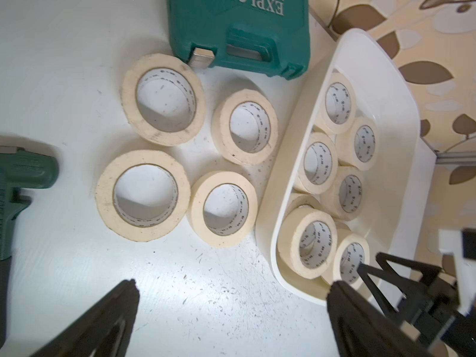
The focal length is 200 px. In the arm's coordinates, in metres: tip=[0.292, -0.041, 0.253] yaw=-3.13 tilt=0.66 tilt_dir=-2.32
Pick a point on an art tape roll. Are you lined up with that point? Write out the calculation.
Art tape roll: at (138, 228)
Where the gripper would land if lowered straight down: (161, 214)
Offset right in the image ~ -0.031 m
Offset up in the image ~ -0.013 m
Image right, in the arm's axes = (cos(yaw), sin(yaw)) = (cos(-3.13), sin(-3.13)) = (-1.000, -0.012)
Image up, in the arm's axes = (-sin(yaw), cos(yaw)) = (0.012, -1.000)
Move = offset right * image right + offset up * image up = -0.031 * (-1.000, -0.012) + (-0.013) * (0.012, -1.000) = (0.031, 0.013) m
New position = tip + move = (0.292, -0.041) + (0.031, 0.013) = (0.323, -0.028) m
Length of the move = sqrt(0.031**2 + 0.013**2) = 0.034 m
Lined up (within 0.02 m)? 0.034 >= 0.02, so no
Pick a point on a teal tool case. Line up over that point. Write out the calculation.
Teal tool case: at (255, 35)
Where the gripper would land if lowered straight down: (161, 214)
Offset right in the image ~ 0.137 m
Offset up in the image ~ 0.259 m
Image right, in the arm's axes = (cos(yaw), sin(yaw)) = (cos(-3.13), sin(-3.13)) = (-1.000, -0.012)
Image up, in the arm's axes = (-sin(yaw), cos(yaw)) = (0.012, -1.000)
Move = offset right * image right + offset up * image up = 0.137 * (-1.000, -0.012) + 0.259 * (0.012, -1.000) = (-0.134, -0.261) m
New position = tip + move = (0.292, -0.041) + (-0.134, -0.261) = (0.158, -0.302) m
Length of the move = sqrt((-0.134)**2 + (-0.261)**2) = 0.293 m
Lined up already (within 0.02 m)? 0.293 >= 0.02, so no
